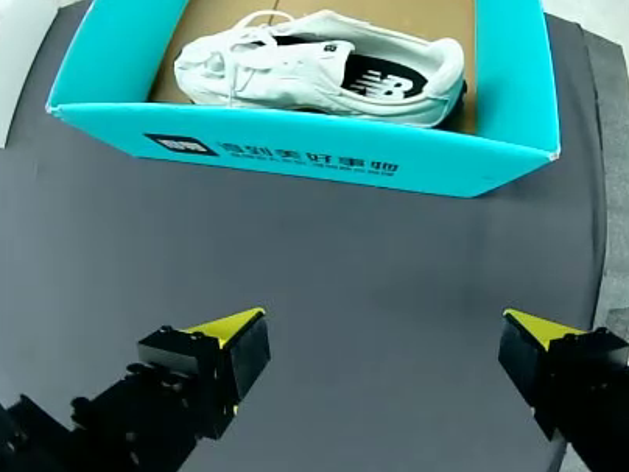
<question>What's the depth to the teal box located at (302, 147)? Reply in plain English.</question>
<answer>The camera is 0.221 m from the teal box located at (302, 147).</answer>
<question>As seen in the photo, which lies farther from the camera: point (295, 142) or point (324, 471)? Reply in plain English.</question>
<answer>Point (324, 471) is more distant.</answer>
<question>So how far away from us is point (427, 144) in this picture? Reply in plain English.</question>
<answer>0.173 m.</answer>
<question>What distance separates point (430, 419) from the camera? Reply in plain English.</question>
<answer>Its depth is about 0.303 m.</answer>
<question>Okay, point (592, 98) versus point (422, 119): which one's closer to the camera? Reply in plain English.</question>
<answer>Point (422, 119) is closest.</answer>
